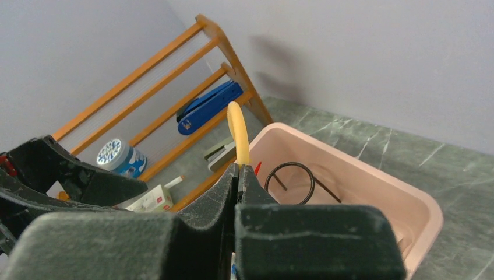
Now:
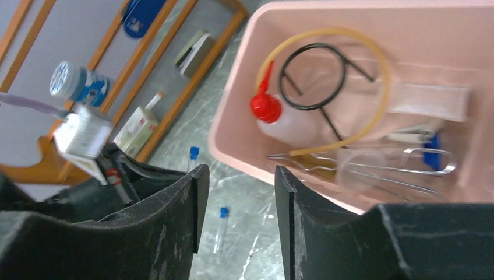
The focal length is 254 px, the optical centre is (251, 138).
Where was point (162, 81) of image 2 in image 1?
[186, 165]
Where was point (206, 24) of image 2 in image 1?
hidden
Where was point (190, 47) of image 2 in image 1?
[222, 146]
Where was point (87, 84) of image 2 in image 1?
[130, 162]
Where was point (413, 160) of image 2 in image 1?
out of view
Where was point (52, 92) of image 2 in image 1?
[99, 162]
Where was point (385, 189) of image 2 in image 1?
out of view
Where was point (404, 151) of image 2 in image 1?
out of view
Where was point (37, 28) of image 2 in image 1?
[118, 119]
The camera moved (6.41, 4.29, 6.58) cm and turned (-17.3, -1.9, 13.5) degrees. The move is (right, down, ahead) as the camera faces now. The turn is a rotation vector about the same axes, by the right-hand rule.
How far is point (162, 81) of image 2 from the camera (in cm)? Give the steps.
Match in image 1: (186, 165)
Lens distortion: small
With the camera's turn undone = (186, 165) rotated by (17.3, 1.9, -13.5) degrees = (194, 102)
Disparity in x = 194 - 162 = 32 px
Pixels from centre = 194 - 251 = -57 px
Depth = (focal length × move right - pixels from centre × move ahead) / disparity = (254 × 6.41 - (-57) × 6.58) / 32 = (1628.14 - (-375.06)) / 32 = 2003.2 / 32 = 62.6 cm
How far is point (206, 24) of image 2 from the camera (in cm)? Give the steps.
Match in image 1: hidden, so can't triangulate
Depth by eye ≈ 58.8 cm
